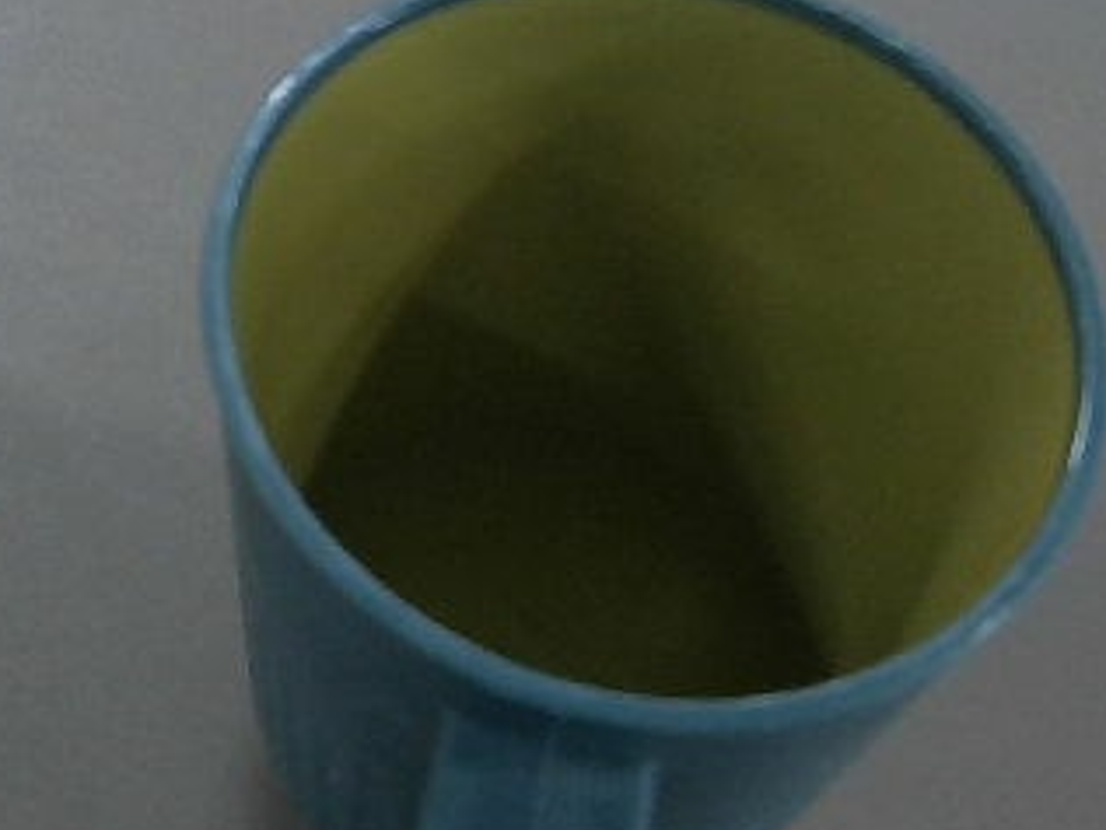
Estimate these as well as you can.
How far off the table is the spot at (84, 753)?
Its height is 0.0 inches.
